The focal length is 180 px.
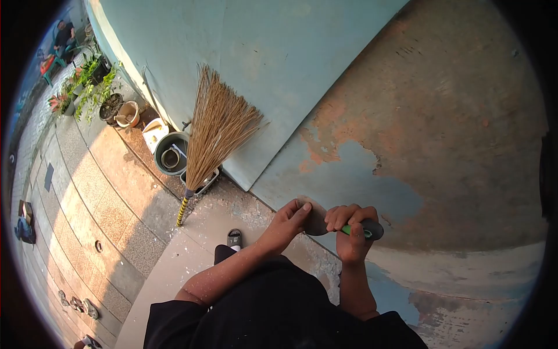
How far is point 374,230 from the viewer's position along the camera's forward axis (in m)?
0.222

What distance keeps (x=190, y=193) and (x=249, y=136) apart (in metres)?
0.584

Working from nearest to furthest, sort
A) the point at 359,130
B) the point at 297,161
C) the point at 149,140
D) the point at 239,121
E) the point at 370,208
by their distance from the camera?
the point at 370,208
the point at 359,130
the point at 239,121
the point at 297,161
the point at 149,140

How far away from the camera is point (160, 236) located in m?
1.146

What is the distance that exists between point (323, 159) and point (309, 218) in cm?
17.0

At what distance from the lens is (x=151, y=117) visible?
4.252 feet

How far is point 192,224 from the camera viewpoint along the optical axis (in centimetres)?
126.0

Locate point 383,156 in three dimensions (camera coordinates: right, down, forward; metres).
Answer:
(0.207, -0.041, 0.315)

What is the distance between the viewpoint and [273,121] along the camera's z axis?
421mm

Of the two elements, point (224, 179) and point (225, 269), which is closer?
point (225, 269)

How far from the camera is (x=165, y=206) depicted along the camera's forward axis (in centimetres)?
122.4

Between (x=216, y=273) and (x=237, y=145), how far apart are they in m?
0.376

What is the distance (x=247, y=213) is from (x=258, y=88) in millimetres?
1191

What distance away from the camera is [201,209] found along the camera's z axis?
4.279ft

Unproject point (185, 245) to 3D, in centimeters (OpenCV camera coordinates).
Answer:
(-76.0, 54.3, 120.4)

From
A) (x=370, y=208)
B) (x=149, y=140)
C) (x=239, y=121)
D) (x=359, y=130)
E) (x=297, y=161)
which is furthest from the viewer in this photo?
(x=149, y=140)

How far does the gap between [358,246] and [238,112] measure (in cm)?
41.4

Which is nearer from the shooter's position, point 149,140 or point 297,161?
point 297,161

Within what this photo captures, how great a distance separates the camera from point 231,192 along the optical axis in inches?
55.59

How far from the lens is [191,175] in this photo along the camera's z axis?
71.8 cm

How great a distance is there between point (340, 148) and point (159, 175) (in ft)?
4.711

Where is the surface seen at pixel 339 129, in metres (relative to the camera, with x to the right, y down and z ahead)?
(0.121, -0.095, 0.342)

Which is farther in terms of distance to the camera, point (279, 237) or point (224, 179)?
point (224, 179)
